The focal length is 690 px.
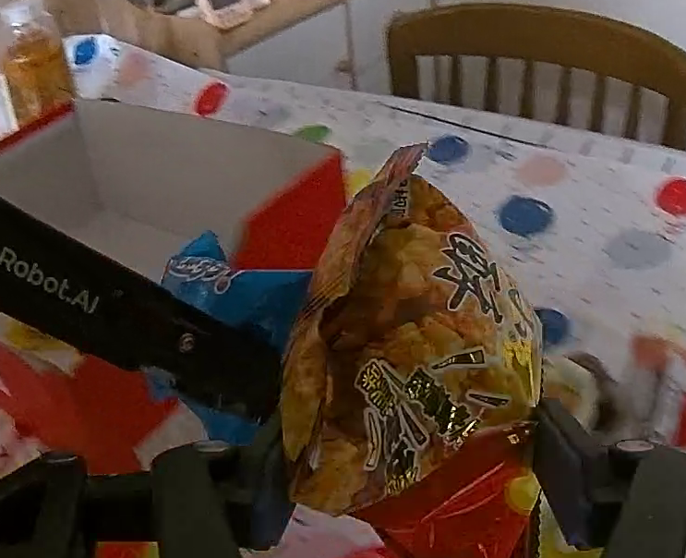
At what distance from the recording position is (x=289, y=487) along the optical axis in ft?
0.345

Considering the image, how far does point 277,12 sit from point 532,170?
1.831ft

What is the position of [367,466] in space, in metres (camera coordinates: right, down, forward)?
(0.004, 0.031, 0.110)

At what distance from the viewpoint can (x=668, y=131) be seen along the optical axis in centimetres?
77.8

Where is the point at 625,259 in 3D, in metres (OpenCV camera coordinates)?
(0.194, -0.013, 0.449)

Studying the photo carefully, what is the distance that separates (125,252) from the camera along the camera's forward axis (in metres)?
0.517

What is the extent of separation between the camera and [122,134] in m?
0.510

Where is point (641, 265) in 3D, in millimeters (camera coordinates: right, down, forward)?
(203, -8, 442)

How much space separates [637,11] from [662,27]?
0.052 m

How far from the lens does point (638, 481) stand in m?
0.080

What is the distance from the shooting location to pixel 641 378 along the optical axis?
31.1 centimetres

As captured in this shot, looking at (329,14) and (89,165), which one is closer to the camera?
(89,165)

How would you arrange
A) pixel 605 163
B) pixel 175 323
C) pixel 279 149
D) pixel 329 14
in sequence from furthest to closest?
pixel 329 14
pixel 605 163
pixel 279 149
pixel 175 323

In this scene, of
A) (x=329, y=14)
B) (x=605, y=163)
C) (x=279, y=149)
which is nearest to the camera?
(x=279, y=149)

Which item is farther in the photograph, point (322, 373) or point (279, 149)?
point (279, 149)

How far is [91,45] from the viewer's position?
0.786 meters

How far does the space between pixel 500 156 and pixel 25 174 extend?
0.396 metres

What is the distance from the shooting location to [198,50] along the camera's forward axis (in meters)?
0.836

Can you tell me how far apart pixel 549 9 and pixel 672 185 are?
426 millimetres

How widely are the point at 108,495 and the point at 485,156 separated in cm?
53.7

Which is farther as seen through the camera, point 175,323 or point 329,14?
point 329,14

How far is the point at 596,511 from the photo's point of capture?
0.290 feet

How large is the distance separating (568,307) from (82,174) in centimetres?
39.9
